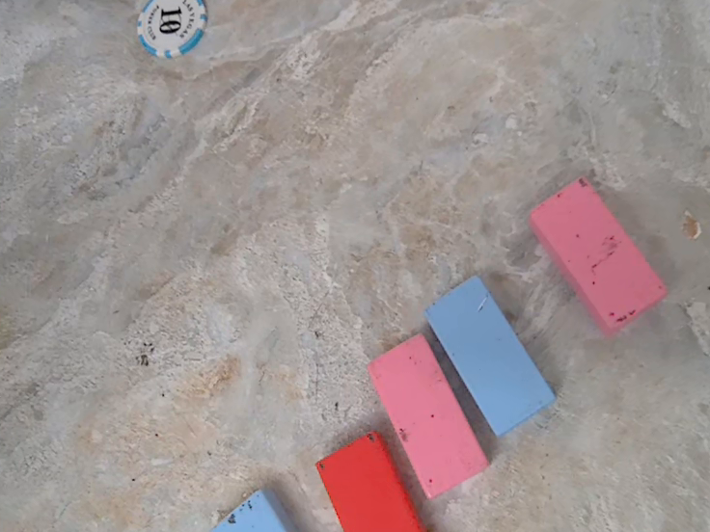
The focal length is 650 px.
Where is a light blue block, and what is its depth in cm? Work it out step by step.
Position in the image: (501, 376)
Endpoints: (447, 294), (528, 419)
Span in pixels = sqrt((528 - 447)^2 + (419 - 294)^2) = 149 px
True span: about 6.0 cm
Distance from the camera = focal length * true span / span in pixels = 650 * 6.0 / 149 = 26.2 cm
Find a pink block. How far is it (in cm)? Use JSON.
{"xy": [443, 448], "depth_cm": 27.1}
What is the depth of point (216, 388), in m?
0.309
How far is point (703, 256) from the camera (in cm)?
28.2
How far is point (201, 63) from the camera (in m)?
0.352
